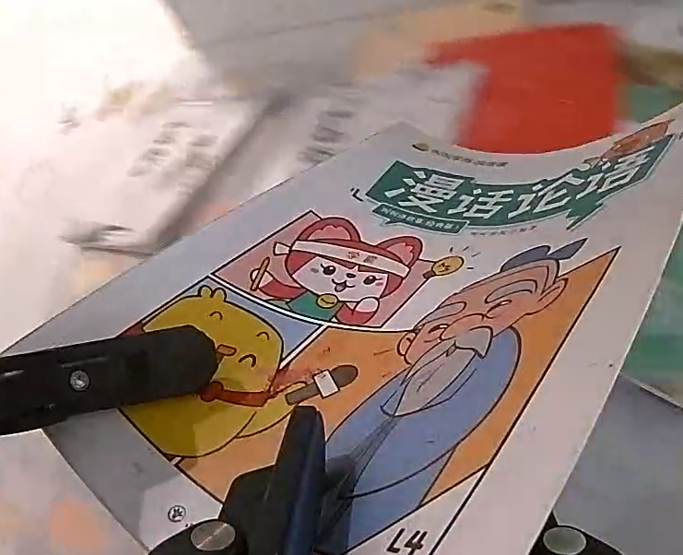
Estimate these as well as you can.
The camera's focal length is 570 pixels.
**Question:** Looking at this photo, is the surface at (38, 156) or the surface at (302, 301) farther from where the picture was taken? Return JSON.
**Answer:** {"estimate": "surface at (38, 156)"}

**Question:** Quick one: depth of the surface at (383, 298)? [cm] Return JSON.
**Answer:** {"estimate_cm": 15.7}

**Question:** Distance from camera to the surface at (436, 524): does it exceed 4 cm? Return JSON.
**Answer:** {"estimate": true}

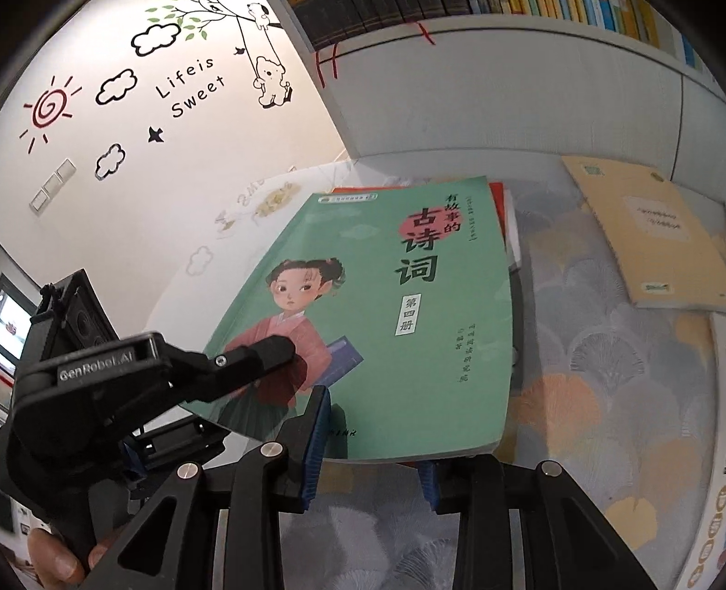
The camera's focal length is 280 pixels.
**Question:** Looking at this photo, is the surface at (444, 537) or the surface at (158, 314) farther from where the picture was taken? Return JSON.
**Answer:** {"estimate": "surface at (158, 314)"}

**Question:** Quick one: depth of the surface at (428, 110)? [cm] Return JSON.
**Answer:** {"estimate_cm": 30.3}

**Question:** Distance from camera to the surface at (434, 229): does it exceed 10 cm? Return JSON.
**Answer:** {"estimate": true}

